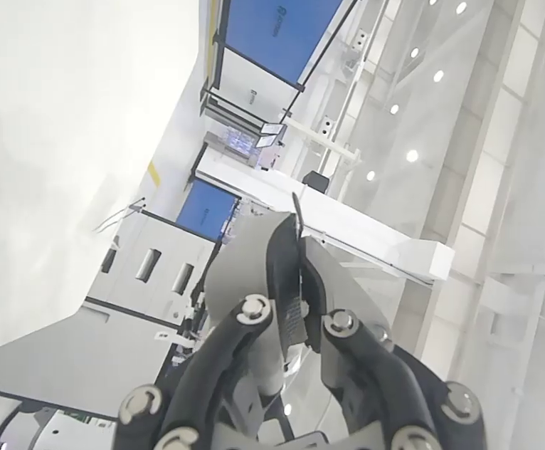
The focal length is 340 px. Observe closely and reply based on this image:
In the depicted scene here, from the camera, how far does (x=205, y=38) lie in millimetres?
2980

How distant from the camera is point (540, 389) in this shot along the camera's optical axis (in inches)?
93.78

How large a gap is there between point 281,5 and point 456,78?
297.7 cm

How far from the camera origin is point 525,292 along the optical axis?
108.47 inches

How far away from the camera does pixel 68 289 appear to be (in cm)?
58.1

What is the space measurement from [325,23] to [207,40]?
117.9 centimetres

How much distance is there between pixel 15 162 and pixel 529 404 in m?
3.492

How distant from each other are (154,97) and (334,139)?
544.7 centimetres

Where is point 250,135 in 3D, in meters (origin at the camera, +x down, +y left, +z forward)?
(-1.166, 0.281, 4.310)

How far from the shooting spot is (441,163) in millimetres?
3929

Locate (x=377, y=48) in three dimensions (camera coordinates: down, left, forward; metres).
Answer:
(-3.037, -1.827, 5.543)

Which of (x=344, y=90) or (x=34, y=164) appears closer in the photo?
(x=34, y=164)

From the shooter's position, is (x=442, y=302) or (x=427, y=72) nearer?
(x=442, y=302)

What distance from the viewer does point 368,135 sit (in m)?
5.701

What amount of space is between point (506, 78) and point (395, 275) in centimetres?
263.5

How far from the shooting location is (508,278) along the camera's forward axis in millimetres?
2947

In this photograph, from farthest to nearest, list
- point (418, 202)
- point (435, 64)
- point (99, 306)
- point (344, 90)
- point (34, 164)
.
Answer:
1. point (344, 90)
2. point (435, 64)
3. point (418, 202)
4. point (99, 306)
5. point (34, 164)

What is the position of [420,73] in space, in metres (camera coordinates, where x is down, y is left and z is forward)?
(-2.329, -2.298, 4.886)

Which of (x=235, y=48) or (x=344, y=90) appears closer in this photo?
(x=235, y=48)

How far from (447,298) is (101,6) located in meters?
3.740

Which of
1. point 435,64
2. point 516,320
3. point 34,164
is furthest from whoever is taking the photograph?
point 435,64

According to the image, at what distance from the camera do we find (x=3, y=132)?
0.269m

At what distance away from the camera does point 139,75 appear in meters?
0.481
